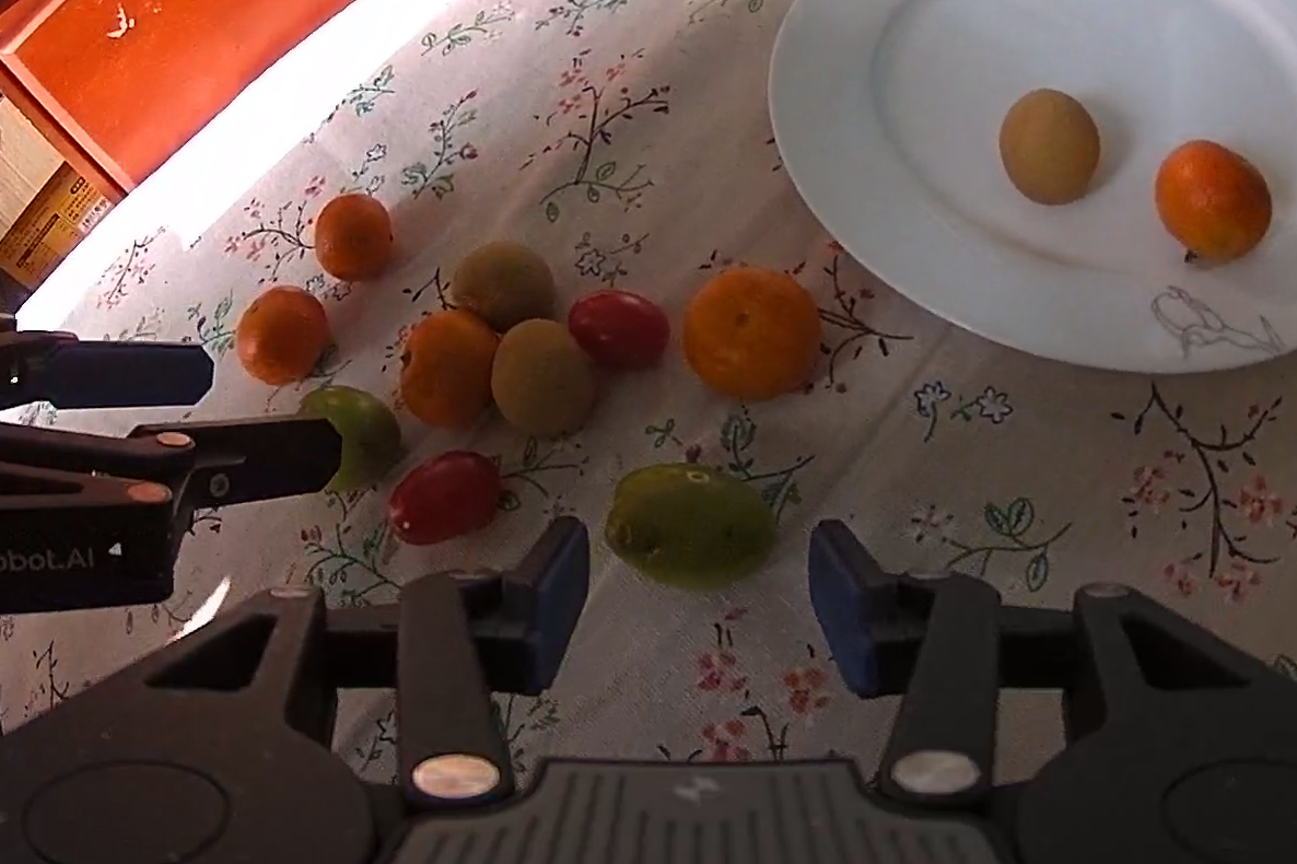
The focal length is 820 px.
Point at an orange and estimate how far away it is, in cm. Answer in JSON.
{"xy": [750, 328], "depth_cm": 18.9}
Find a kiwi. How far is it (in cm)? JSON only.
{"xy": [544, 377], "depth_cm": 20.2}
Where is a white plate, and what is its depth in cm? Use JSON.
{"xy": [1170, 18], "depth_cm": 22.2}
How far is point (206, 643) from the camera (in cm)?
7.2
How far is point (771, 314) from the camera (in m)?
0.189
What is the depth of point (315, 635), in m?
0.078
